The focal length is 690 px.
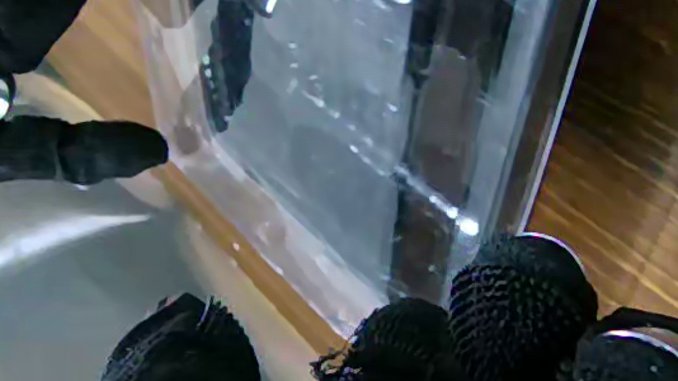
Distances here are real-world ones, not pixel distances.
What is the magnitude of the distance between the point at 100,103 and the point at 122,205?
0.289 feet

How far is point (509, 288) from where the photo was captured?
0.324 ft

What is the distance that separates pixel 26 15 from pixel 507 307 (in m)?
0.18

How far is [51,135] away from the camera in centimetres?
23.8

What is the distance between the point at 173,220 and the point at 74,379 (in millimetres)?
127

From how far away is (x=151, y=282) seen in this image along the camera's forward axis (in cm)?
44.6

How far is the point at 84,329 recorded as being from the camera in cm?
42.0

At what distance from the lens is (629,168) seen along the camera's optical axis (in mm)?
161

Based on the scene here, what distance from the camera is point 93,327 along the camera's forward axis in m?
0.42

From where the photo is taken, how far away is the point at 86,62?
20.39 inches

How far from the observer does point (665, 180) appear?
0.504 ft

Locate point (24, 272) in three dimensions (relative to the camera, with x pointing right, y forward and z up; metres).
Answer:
(-0.197, 0.448, -0.052)

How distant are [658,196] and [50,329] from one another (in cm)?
36.8

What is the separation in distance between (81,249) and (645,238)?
0.39 m

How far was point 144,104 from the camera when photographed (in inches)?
17.86

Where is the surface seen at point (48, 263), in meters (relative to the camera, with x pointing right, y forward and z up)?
(-0.184, 0.453, -0.047)

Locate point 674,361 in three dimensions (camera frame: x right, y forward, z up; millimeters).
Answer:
(43, 85, -22)

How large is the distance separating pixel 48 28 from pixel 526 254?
17.6 cm
